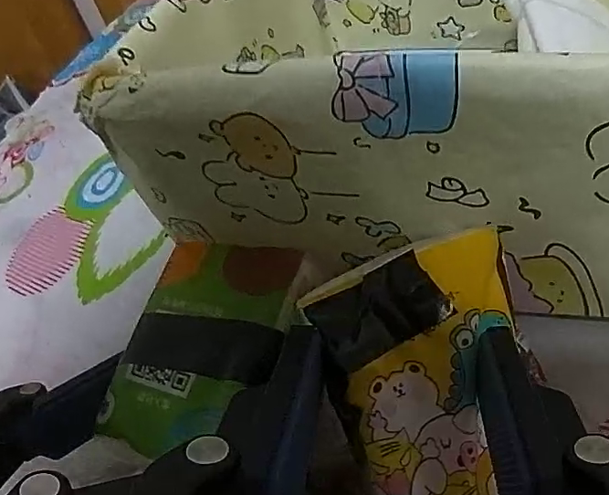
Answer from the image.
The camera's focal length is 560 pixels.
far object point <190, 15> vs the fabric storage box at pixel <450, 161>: point <190, 15>
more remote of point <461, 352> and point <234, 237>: point <234, 237>
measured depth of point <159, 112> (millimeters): 139
